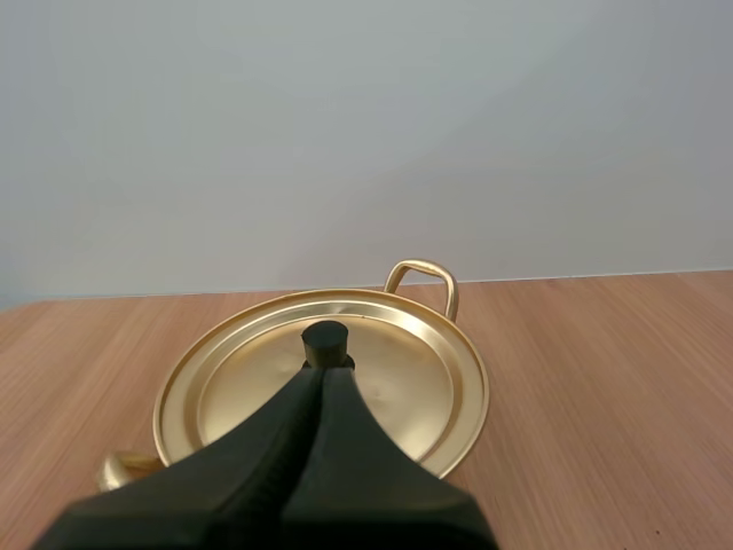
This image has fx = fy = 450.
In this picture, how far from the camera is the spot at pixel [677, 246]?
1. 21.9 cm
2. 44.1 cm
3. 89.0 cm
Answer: 2
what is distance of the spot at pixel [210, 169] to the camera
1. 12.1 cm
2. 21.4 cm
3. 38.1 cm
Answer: 3
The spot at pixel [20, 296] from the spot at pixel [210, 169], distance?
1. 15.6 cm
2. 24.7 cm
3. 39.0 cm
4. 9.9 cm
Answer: 2
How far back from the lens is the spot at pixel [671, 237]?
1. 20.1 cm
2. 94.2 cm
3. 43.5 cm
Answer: 3
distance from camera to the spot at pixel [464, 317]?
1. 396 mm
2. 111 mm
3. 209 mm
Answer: 1
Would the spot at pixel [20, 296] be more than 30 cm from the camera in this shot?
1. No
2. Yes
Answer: 2
